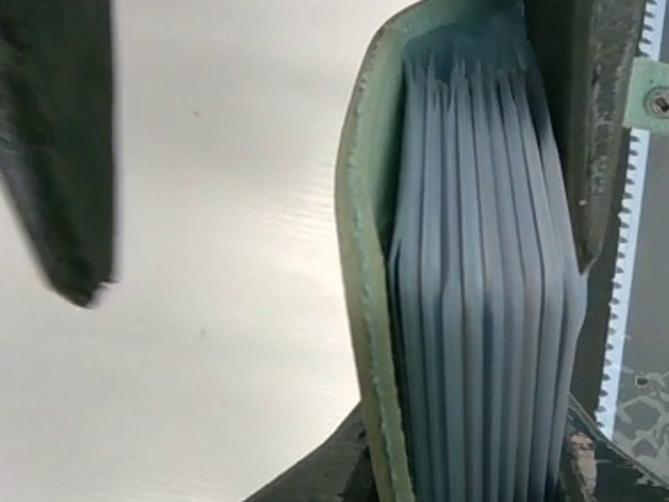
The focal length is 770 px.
distance from the surface at <133, 447> to the surface at <597, 300> is roughly 31 cm
The surface at <362, 259> lies at roughly 8 cm from the camera.
Judging by eye, the surface at <490, 119> is 10 cm from the camera.
The image puts the surface at <133, 447> at a depth of 46 cm.
Straight-line distance, the surface at <348, 59> to the surface at <490, 119>: 43 cm.
In the real scene, the surface at <362, 259> and the surface at <100, 435> are separated by 42 cm, point to point.
The distance from the camera to the surface at <597, 300> is 51 cm.
Seen from the camera, the surface at <100, 435> lies at a depth of 46 cm.
